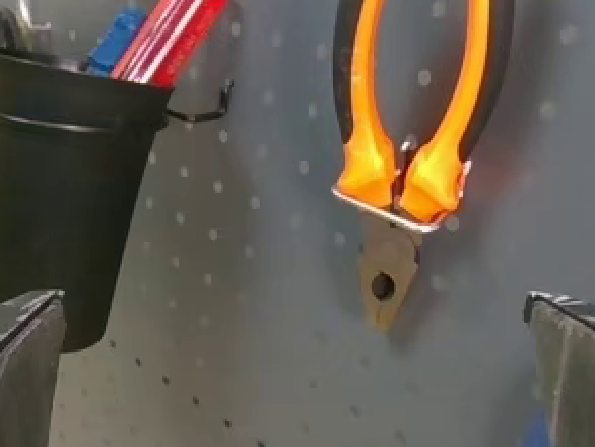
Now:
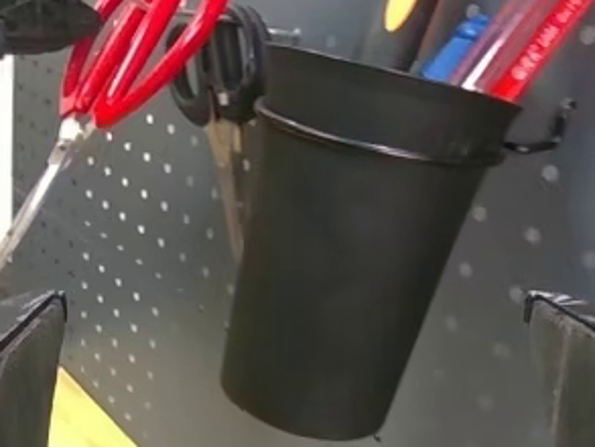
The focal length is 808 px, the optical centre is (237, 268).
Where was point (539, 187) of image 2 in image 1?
[216, 147]
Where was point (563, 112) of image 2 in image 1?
[226, 89]
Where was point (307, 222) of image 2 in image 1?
[7, 183]
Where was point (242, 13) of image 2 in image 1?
out of view
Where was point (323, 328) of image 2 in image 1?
[30, 264]
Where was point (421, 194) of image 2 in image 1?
[89, 157]
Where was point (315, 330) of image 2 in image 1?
[24, 266]
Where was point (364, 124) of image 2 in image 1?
[36, 107]
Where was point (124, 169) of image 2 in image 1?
out of view
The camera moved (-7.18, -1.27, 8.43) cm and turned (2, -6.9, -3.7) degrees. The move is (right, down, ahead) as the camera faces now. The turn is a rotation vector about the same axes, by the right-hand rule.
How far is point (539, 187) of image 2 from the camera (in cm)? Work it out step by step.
Same point in image 1: (216, 147)
Lens distortion: small
Corrected for the turn = (216, 147) rotated by (-2, 6.9, 3.7) degrees = (320, 177)
Shift in x = 320 - 539 = -219 px
Pixels from centre = 320 - 237 = 83 px
Depth = (focal length · move right - pixels from centre · move ahead) / shift = (808 · (-7.18) - 83 · 8.43) / (-219) = (-5801.44 - 699.69) / (-219) = -6501.13 / (-219) = 29.7 cm
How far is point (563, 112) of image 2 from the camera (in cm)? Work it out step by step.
Same point in image 1: (226, 89)
Lens distortion: small
Corrected for the turn = (226, 89) rotated by (-2, 6.9, 3.7) degrees = (334, 120)
Shift in x = 334 - 563 = -229 px
Pixels from centre = 334 - 237 = 97 px
Depth = (focal length · move right - pixels from centre · move ahead) / shift = (808 · (-7.18) - 97 · 8.43) / (-229) = (-5801.44 - 817.71) / (-229) = -6619.15 / (-229) = 28.9 cm
